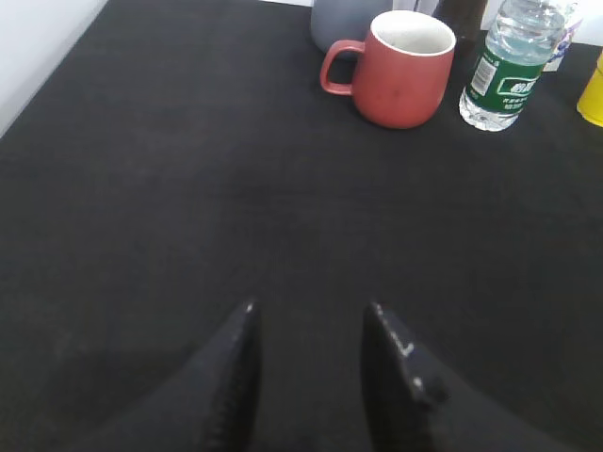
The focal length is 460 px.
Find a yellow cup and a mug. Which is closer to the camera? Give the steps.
Yellow cup: at (591, 101), depth ≈ 48.7 cm
Mug: at (397, 89), depth ≈ 41.3 cm
Compare the depths: 41.3 < 48.7
Answer: mug
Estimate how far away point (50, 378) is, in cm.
27.3
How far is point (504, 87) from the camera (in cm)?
42.6
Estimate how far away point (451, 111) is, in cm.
48.3
